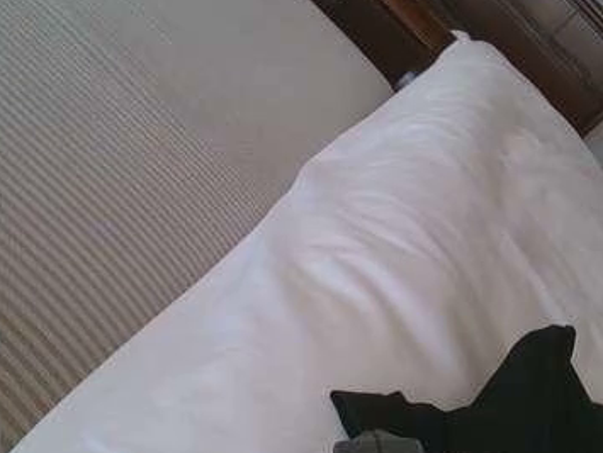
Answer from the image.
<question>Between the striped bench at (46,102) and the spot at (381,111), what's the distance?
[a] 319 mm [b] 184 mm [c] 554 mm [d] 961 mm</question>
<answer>c</answer>
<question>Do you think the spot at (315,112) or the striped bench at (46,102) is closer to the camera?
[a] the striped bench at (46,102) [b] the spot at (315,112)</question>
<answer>a</answer>
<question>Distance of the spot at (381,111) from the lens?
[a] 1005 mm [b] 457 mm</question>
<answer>a</answer>
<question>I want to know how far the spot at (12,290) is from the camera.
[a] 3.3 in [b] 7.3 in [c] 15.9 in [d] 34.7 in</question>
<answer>c</answer>
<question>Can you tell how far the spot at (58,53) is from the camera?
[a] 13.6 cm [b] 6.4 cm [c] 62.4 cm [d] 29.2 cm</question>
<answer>c</answer>
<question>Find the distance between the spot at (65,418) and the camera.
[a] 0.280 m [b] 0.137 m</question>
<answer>a</answer>
